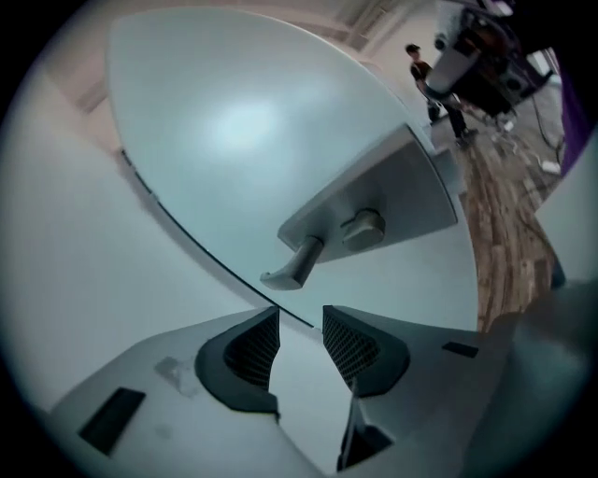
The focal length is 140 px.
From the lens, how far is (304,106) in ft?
0.378

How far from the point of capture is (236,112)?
0.435 ft

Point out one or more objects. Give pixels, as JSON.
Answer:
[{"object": "lever", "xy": [293, 267]}]

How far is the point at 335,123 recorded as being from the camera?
0.118m
